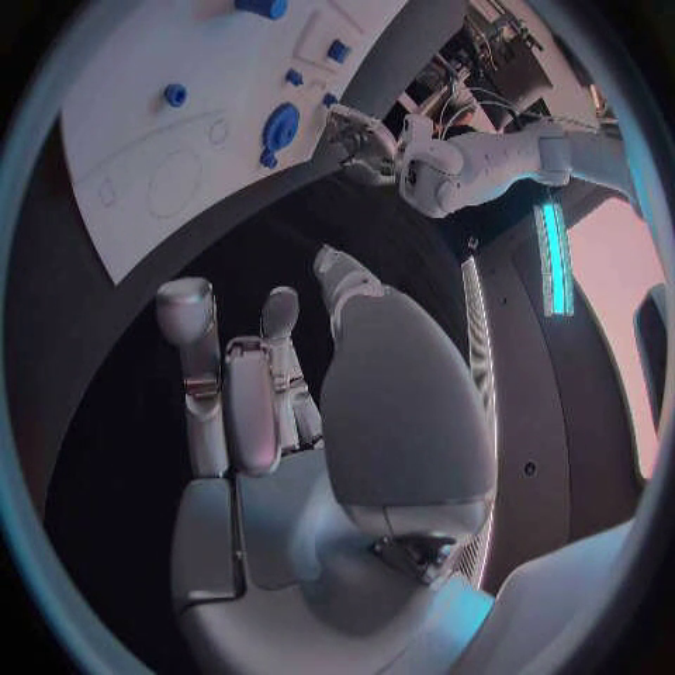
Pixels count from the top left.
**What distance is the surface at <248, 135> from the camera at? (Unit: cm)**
16.4 cm.

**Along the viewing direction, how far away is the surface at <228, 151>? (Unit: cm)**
15.7 cm.

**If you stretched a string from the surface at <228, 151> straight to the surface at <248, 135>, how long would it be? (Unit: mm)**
30 mm.

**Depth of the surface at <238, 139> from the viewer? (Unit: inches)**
6.2 in.

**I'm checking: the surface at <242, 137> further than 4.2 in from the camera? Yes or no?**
Yes.

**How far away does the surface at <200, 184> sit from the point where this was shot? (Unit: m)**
0.157 m.

